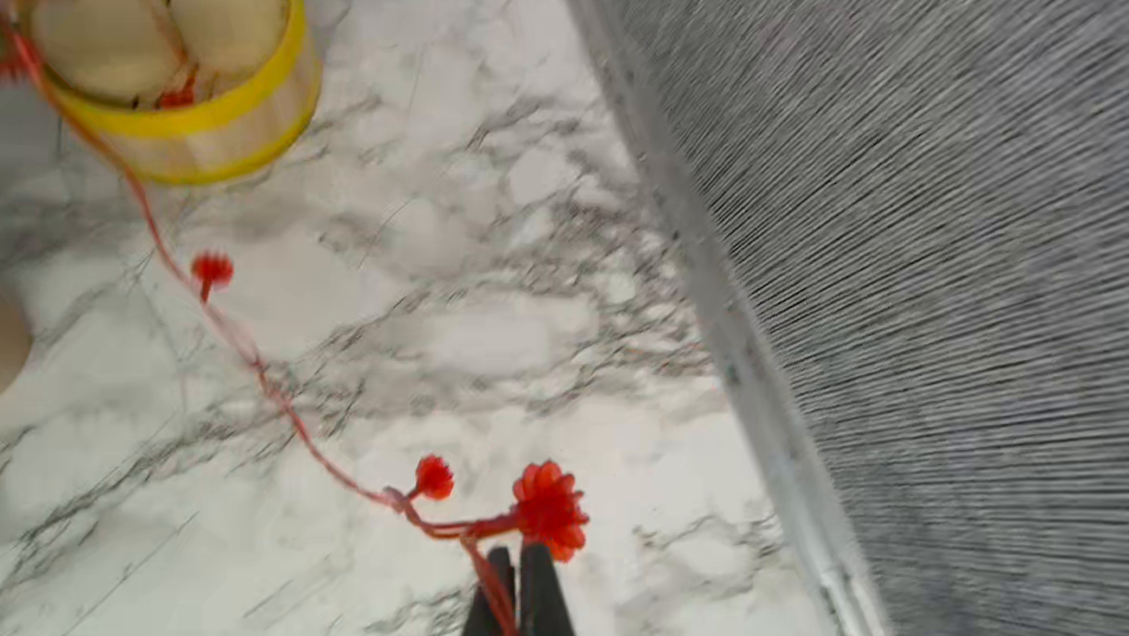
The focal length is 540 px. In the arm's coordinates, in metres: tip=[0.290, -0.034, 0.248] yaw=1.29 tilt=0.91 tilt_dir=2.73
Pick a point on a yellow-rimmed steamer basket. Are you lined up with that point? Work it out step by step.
Yellow-rimmed steamer basket: at (202, 142)
Where the gripper would land, going straight down: (451, 555)
Gap right in the picture ≈ -0.164 m
Gap up in the picture ≈ 0.207 m
Picture right, in the arm's axes = (cos(yaw), sin(yaw)) = (cos(1.29), sin(1.29)) = (0.277, 0.961)
Picture up, in the arm's axes = (-sin(yaw), cos(yaw)) = (-0.961, 0.277)
Move = gap right × picture right + gap up × picture up = -0.164 × (0.277, 0.961) + 0.207 × (-0.961, 0.277) = (-0.244, -0.100) m
Goal = tip + move = (0.290, -0.034) + (-0.244, -0.100) = (0.046, -0.134) m
Length of the move = √((-0.244)² + (-0.100)²) = 0.264 m
Lined up (within 0.02 m)? 0.264 ≥ 0.02, so no
